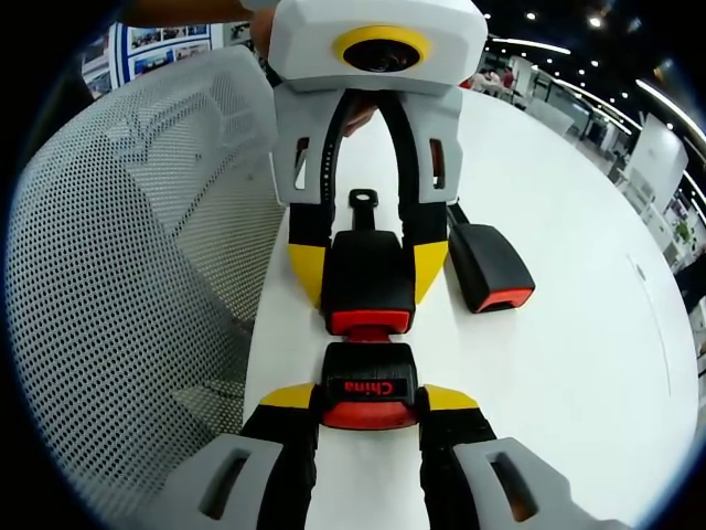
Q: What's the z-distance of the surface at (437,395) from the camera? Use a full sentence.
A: The depth of the surface at (437,395) is 0.092 m.
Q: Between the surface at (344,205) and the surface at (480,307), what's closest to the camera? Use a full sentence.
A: Between the surface at (344,205) and the surface at (480,307), the one more in the foreground is the surface at (480,307).
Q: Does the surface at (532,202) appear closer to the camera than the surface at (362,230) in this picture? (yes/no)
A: No.
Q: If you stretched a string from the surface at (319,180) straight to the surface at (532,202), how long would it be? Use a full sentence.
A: As the crow flies, the surface at (319,180) to the surface at (532,202) is 0.305 m.
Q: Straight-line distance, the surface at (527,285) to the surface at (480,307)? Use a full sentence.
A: The 3D distance between the surface at (527,285) and the surface at (480,307) comes to 0.040 m.
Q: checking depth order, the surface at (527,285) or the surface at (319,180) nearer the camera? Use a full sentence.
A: Of the surface at (527,285) and the surface at (319,180), nearest the camera position is the surface at (319,180).
